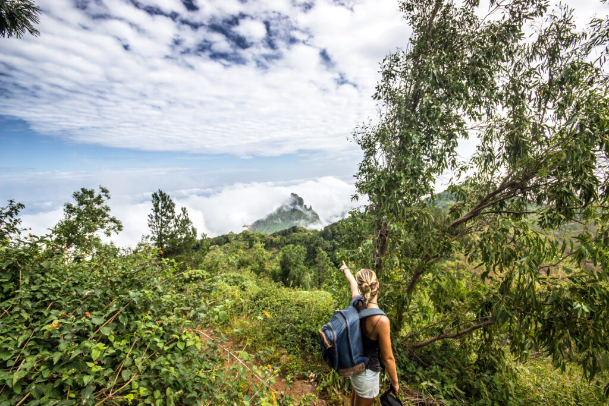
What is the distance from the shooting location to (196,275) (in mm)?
2650

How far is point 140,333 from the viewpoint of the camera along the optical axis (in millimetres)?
1981

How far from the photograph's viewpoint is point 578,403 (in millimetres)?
3527

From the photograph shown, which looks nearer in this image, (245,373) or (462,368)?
(245,373)

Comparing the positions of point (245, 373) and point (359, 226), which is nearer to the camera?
point (245, 373)

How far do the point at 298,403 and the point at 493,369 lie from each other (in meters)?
3.33

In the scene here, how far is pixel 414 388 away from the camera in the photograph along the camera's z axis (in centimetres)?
361

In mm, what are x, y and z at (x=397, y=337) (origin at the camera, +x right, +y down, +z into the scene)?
(1706, 2464, 4391)

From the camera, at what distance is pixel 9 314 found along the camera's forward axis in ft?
6.04

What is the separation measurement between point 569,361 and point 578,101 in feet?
11.2

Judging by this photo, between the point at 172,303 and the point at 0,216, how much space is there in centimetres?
193

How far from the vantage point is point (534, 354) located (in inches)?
189

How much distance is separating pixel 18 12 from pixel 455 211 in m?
7.60

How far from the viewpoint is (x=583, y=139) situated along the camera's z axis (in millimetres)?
2818

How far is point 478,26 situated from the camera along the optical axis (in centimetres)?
373

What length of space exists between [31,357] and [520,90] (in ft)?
21.0

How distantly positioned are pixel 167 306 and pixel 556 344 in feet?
14.6

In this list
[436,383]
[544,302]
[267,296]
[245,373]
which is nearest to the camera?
[245,373]

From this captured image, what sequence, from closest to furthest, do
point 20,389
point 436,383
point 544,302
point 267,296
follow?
point 20,389 < point 544,302 < point 436,383 < point 267,296

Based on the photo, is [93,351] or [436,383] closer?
[93,351]

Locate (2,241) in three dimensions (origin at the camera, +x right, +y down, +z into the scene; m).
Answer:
(-2.71, 0.34, 2.14)

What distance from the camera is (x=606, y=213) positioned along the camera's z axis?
2752 millimetres

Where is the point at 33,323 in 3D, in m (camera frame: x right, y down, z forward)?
(-2.02, 0.90, 1.78)
